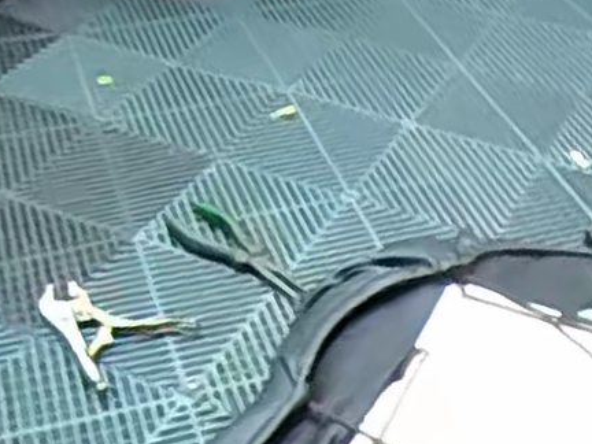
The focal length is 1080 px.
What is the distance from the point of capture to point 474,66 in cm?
158.2

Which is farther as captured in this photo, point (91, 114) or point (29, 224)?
point (91, 114)

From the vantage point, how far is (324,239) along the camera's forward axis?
49.97 inches

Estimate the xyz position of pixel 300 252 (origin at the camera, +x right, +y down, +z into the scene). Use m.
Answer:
(0.006, 0.036, 1.249)

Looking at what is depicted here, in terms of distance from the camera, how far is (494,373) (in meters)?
0.777

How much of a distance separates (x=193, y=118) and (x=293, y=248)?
304 mm

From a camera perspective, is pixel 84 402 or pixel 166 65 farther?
pixel 166 65

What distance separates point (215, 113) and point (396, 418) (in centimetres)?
80.7

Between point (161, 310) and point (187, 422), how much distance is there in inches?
6.09

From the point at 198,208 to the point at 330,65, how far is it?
1.244 feet

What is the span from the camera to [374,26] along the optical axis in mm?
1650

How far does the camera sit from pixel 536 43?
1.610 m

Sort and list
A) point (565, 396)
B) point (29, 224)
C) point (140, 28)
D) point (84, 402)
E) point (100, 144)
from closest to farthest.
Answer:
point (565, 396)
point (84, 402)
point (29, 224)
point (100, 144)
point (140, 28)

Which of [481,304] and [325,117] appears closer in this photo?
[481,304]

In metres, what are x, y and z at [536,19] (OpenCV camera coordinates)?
(0.368, -0.309, 1.640)

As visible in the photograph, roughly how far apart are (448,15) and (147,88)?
0.487m

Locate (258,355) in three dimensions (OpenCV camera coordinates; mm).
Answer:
(-40, 141, 1139)

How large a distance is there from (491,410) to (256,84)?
860mm

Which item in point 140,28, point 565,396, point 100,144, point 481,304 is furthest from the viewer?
point 140,28

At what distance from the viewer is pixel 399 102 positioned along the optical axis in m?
1.493

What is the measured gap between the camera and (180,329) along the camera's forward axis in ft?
3.772

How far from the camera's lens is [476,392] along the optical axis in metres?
0.761

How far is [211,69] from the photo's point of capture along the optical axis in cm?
154.9
